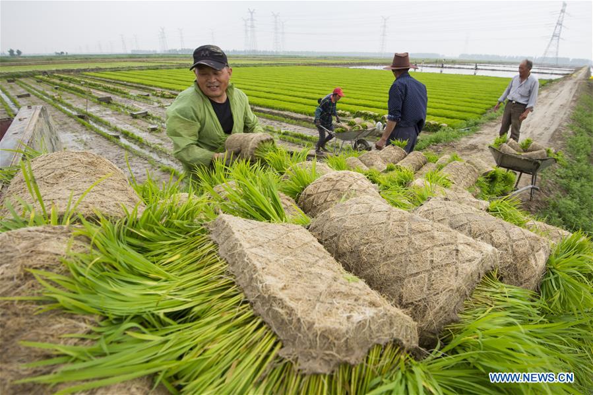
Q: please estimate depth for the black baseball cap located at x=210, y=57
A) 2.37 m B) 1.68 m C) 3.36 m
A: A) 2.37 m
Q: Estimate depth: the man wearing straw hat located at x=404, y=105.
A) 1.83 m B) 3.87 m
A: B) 3.87 m
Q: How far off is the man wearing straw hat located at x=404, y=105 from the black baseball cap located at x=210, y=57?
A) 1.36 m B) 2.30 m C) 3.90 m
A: B) 2.30 m
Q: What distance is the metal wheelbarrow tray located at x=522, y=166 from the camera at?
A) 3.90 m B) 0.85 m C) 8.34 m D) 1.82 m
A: A) 3.90 m
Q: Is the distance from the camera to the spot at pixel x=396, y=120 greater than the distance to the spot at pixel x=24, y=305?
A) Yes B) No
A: A) Yes
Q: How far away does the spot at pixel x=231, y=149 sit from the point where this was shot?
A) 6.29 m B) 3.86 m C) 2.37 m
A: C) 2.37 m
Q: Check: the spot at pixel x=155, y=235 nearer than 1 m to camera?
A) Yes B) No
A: B) No
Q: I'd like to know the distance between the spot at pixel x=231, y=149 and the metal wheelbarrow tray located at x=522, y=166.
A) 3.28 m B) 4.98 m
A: A) 3.28 m
